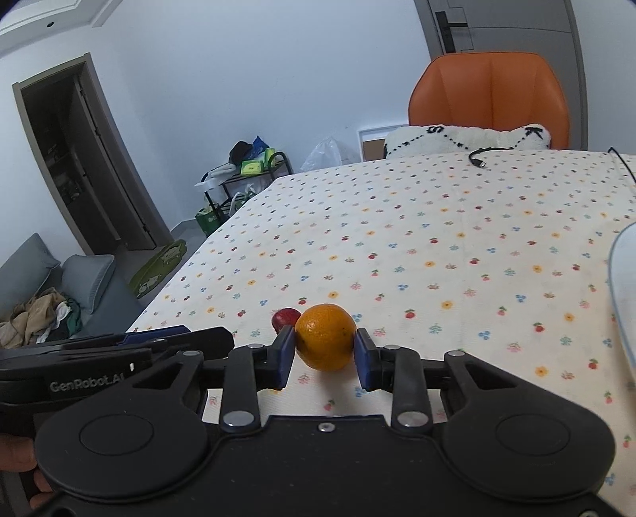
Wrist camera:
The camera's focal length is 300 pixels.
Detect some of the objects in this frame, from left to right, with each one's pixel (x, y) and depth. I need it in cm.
- gray pillow: [85, 279]; 115.6 cm
- gray door: [94, 160]; 211.5 cm
- gray door: [114, 147]; 198.6 cm
- green floor mat: [154, 271]; 215.3 cm
- black metal rack: [222, 211]; 206.1 cm
- red round fruit: [284, 317]; 19.0 cm
- white plastic bag: [329, 152]; 150.1 cm
- orange leather chair: [500, 91]; 61.9 cm

